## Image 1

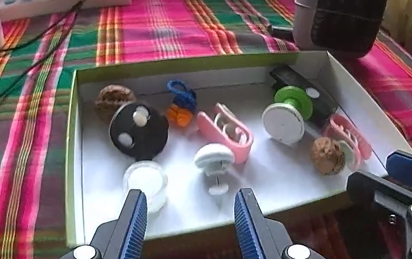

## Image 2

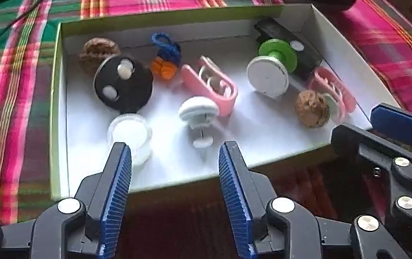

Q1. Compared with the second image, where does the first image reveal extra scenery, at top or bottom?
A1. Top

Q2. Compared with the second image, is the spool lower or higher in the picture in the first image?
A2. Lower

